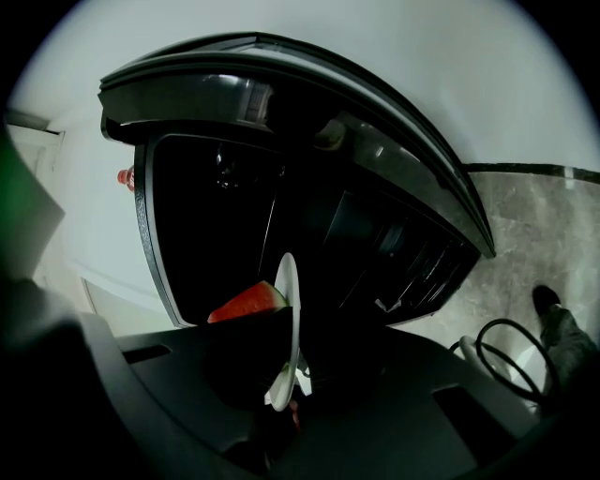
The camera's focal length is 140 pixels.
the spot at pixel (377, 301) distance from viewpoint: 45.8 centimetres.
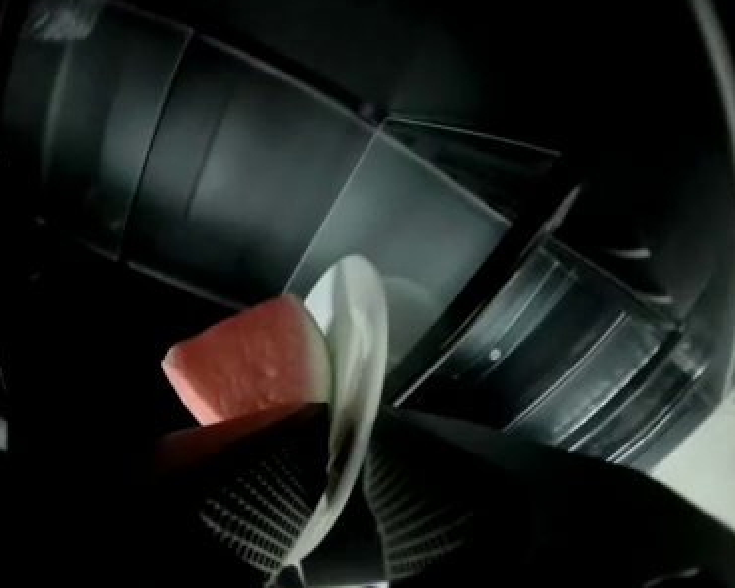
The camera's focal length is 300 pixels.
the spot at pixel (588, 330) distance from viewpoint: 41.9 centimetres.
